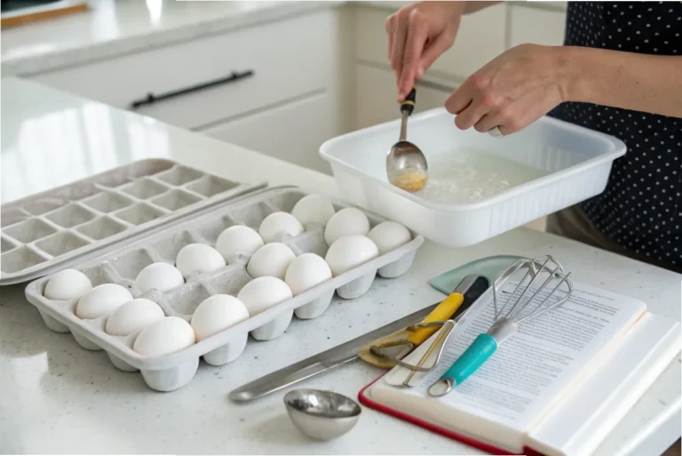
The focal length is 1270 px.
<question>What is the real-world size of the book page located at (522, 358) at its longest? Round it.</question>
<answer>9 in</answer>
